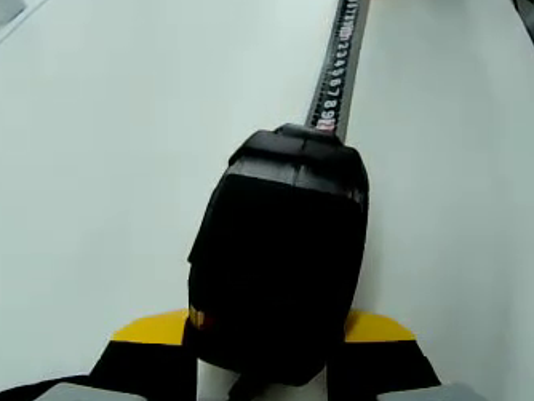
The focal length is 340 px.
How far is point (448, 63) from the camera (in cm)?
24.6
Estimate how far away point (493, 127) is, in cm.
20.8
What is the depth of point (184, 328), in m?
0.093
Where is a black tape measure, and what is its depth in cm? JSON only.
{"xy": [277, 251], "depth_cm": 7.5}
